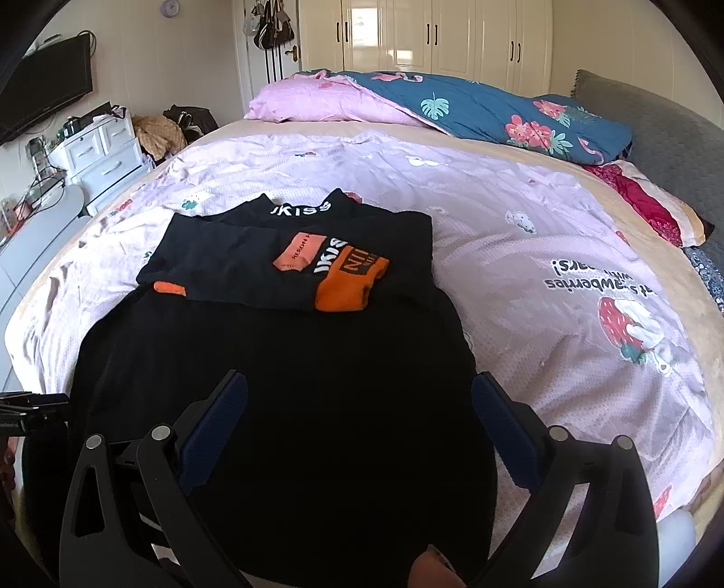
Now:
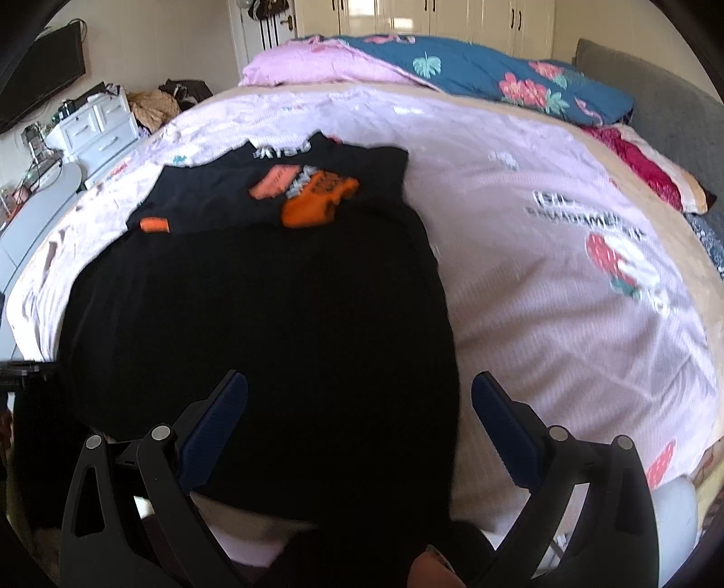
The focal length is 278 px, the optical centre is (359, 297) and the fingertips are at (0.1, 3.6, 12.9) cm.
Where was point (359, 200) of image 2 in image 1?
[391, 282]
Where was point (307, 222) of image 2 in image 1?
[341, 307]
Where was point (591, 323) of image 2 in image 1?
[604, 402]
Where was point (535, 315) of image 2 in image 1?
[559, 404]
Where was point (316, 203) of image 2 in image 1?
[351, 287]
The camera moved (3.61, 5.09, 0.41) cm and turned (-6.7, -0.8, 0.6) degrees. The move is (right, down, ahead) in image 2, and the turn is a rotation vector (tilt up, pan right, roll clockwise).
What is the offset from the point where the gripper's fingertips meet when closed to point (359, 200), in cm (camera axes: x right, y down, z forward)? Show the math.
Match in image 1: (391, 282)
Lens distortion: too large to triangulate
Estimated depth ≈ 26.2 cm
Right of the camera ≈ -0.1 cm
Down from the camera ≈ -9.6 cm
From the fingertips = (right, down, depth) - fingertips = (-0.1, -9.6, 26.2) - (0.1, 3.6, 12.9) = (-0.2, -13.2, 13.3) cm
Is that point where the fingertips would close? no
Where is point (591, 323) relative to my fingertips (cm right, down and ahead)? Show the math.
Match in image 1: (604, 402)
Lens distortion: too large to triangulate
Estimated depth ≈ 16.3 cm
Right of the camera ≈ 18.4 cm
Down from the camera ≈ 2.1 cm
From the fingertips = (right, down, depth) - fingertips = (18.4, 2.1, 16.3) - (0.1, 3.6, 12.9) = (18.3, -1.5, 3.4) cm
Is that point where the fingertips would close? no
